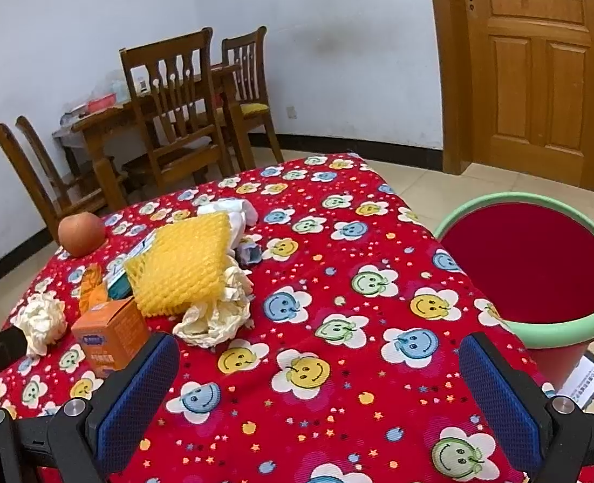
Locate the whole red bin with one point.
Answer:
(567,328)

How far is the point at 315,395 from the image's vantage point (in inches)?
7.44

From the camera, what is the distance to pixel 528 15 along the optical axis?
103.4cm

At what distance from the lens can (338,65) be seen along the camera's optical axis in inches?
70.26

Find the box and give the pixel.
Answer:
(116,277)

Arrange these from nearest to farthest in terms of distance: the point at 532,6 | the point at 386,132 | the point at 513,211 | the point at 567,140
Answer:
the point at 513,211 → the point at 532,6 → the point at 567,140 → the point at 386,132

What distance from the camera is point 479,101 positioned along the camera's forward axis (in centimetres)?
148.9

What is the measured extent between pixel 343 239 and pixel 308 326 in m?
0.12

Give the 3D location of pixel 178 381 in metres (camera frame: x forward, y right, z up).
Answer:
(0.214, -0.086, -0.100)

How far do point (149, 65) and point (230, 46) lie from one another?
3.242 ft

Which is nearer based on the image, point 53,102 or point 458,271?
point 458,271

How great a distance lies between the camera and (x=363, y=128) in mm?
1918

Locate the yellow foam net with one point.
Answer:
[182,268]

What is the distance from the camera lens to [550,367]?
23.3 cm

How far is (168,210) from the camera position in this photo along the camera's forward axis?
49.3 centimetres

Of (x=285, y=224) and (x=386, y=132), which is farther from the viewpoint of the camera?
(x=386, y=132)

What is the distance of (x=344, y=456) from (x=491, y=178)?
5.736 ft

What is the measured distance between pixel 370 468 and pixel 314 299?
145 mm

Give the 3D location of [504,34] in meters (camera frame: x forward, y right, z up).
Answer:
(1.183, 1.010, 1.040)

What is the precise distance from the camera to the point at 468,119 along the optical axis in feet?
5.09
